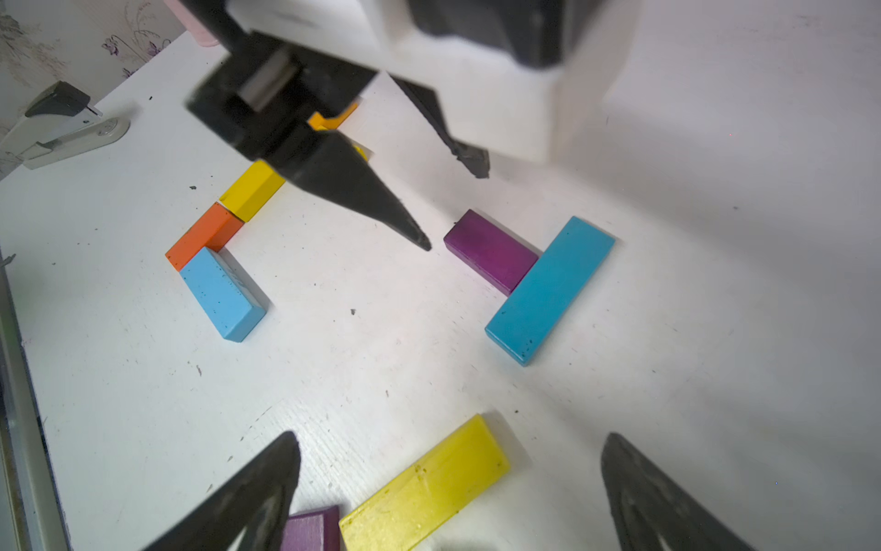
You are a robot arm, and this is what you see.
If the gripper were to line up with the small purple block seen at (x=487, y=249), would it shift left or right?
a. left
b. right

b

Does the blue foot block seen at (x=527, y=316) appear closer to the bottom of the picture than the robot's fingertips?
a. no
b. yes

a

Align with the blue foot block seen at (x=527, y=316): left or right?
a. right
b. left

a

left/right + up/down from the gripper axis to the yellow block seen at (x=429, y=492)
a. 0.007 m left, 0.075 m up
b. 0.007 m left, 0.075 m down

b

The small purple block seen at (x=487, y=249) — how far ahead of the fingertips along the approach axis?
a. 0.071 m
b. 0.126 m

b

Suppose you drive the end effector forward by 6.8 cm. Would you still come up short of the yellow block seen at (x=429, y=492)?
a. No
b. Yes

a

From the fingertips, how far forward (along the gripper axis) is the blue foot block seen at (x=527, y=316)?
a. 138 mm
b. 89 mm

b

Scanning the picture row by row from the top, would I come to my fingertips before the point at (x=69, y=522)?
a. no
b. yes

b

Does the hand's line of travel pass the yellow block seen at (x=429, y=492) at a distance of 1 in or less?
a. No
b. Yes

a

